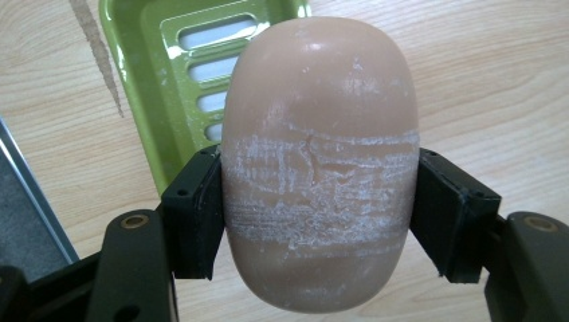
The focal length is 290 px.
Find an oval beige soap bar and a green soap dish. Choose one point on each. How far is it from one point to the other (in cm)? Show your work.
Oval beige soap bar: pixel (321, 138), depth ≈ 6.3 cm
Green soap dish: pixel (176, 39), depth ≈ 15.6 cm
Offset in the image plane ≈ 9.0 cm
Depth offset = 15.6 - 6.3 = 9.3 cm
Straight-line distance = √(offset in the image plane² + depth offset²) = √(9.0² + 9.3²) = 12.9 cm
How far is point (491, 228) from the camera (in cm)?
6.5
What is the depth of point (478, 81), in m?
0.17
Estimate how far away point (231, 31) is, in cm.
15.7
